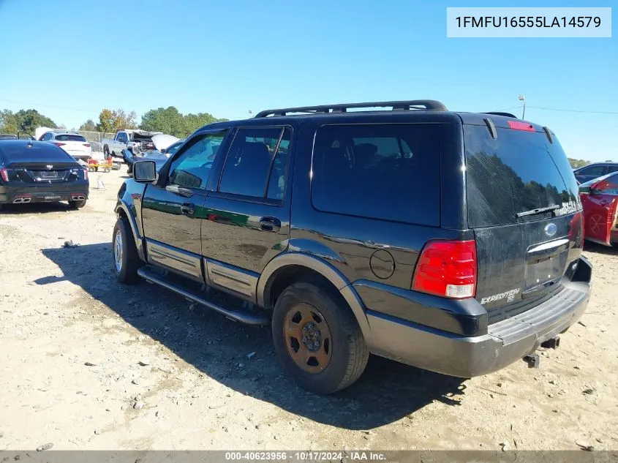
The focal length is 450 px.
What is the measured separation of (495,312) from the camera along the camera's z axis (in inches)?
108

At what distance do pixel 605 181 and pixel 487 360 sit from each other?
22.7ft

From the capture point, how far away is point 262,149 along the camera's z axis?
3.76 m

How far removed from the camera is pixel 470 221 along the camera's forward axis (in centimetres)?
252

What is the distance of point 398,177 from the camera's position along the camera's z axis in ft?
9.03

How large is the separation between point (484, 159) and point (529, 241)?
25.2 inches

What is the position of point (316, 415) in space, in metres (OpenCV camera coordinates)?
(0.05, 1.27, 3.09)

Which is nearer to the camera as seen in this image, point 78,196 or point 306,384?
point 306,384

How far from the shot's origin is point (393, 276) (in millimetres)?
2693

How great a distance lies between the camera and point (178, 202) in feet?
14.4

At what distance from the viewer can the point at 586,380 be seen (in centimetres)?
360

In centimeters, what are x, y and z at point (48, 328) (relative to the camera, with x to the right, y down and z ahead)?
(-251, 94, 432)

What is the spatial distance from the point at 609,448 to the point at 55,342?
14.3ft

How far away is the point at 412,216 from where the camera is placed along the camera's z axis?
2.64 metres

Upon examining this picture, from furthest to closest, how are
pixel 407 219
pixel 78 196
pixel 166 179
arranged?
pixel 78 196 → pixel 166 179 → pixel 407 219

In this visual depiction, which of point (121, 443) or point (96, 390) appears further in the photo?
point (96, 390)

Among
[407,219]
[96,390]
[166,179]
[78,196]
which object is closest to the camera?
[407,219]

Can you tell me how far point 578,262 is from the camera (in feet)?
12.0

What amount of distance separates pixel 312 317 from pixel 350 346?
0.38m

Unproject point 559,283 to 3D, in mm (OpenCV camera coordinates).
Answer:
(1882, 391, 3369)

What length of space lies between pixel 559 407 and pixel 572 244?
3.93ft

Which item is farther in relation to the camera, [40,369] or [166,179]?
[166,179]

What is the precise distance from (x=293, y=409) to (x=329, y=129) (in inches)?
79.2
